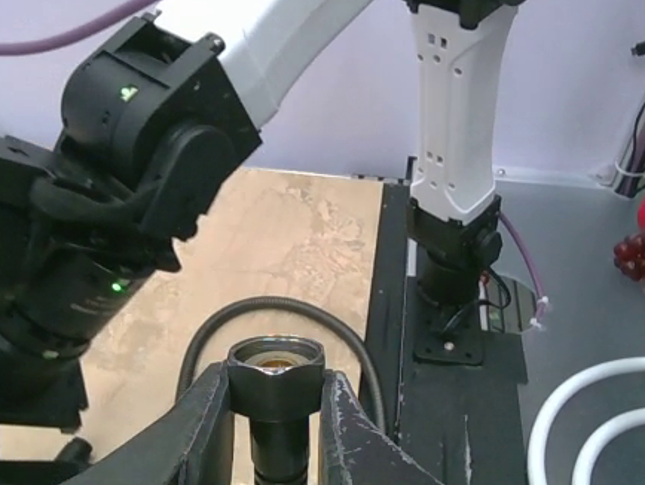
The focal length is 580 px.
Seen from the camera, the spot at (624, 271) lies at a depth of 671 millimetres.
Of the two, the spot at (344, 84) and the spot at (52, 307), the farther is the spot at (344, 84).
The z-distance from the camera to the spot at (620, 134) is 810 millimetres.
